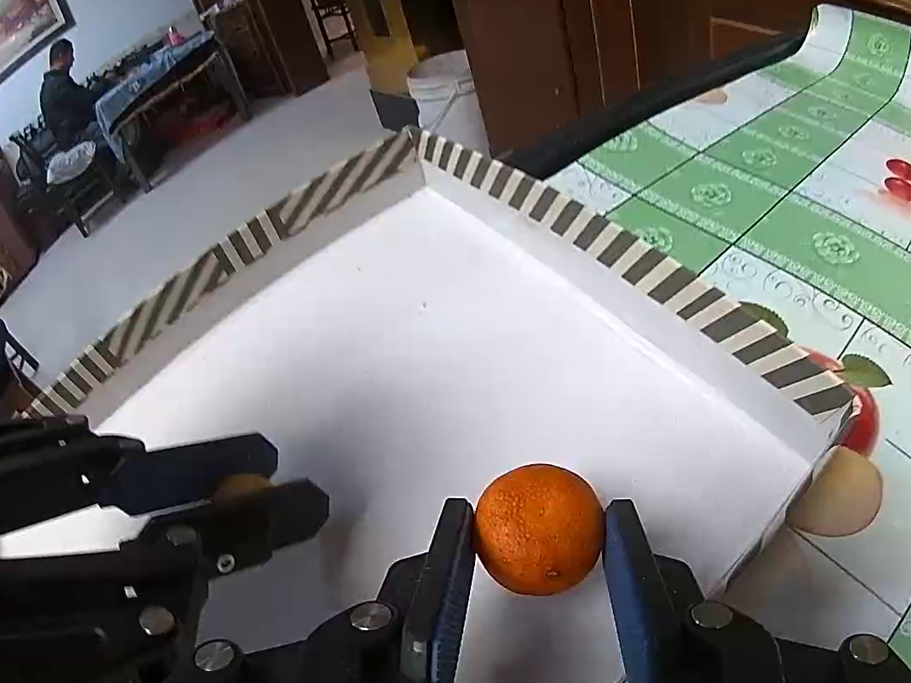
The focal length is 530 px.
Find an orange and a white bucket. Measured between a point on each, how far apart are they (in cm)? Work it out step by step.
Orange: at (541, 522), depth ≈ 11.4 cm
White bucket: at (441, 88), depth ≈ 155.6 cm
Offset in the image plane ≈ 107.2 cm
Depth offset = 155.6 − 11.4 = 144.2 cm
Distance = √(offset in the image plane² + depth offset²) = √(107.2² + 144.2²) = 179.7 cm
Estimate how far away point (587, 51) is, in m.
1.161
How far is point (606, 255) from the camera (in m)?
0.182
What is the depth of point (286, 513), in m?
0.130
